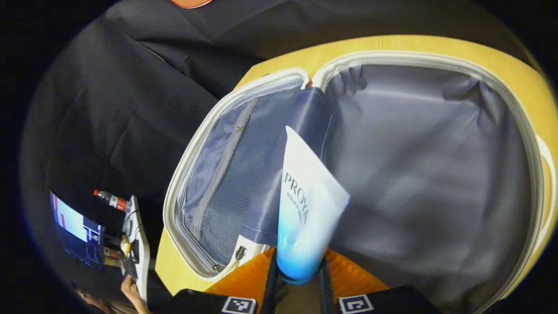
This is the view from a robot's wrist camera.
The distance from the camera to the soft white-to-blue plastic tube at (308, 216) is 8.1 cm.
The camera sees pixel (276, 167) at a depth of 13.4 cm.
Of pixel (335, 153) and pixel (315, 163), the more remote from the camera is pixel (335, 153).
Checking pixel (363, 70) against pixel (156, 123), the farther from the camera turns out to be pixel (156, 123).
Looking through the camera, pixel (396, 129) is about 16.2 cm away.
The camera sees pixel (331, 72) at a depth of 17.8 cm.
